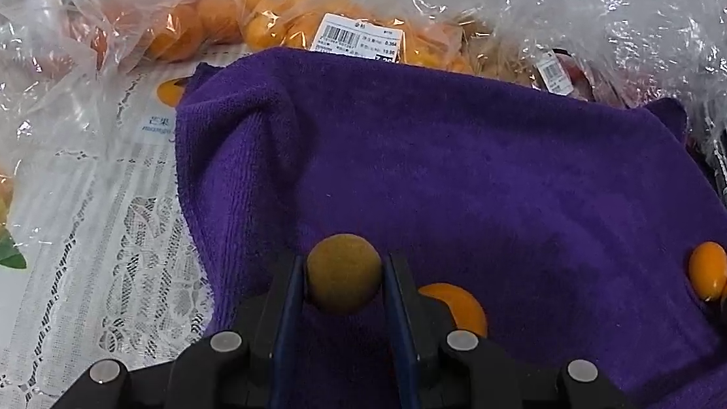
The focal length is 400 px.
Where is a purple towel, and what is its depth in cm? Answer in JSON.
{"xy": [567, 212], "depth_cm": 20.8}
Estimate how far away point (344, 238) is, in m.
0.12
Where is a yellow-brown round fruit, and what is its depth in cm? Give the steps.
Position in the image: (342, 262)
Edge pixels: (342, 234), (347, 313)
Span in the image = sqrt((347 - 342)^2 + (313 - 234)^2) = 79 px
True span: about 2.4 cm
Depth = focal length * true span / span in the image = 400 * 2.4 / 79 = 12.2 cm
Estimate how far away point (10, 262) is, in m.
0.12
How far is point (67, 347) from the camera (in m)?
0.11
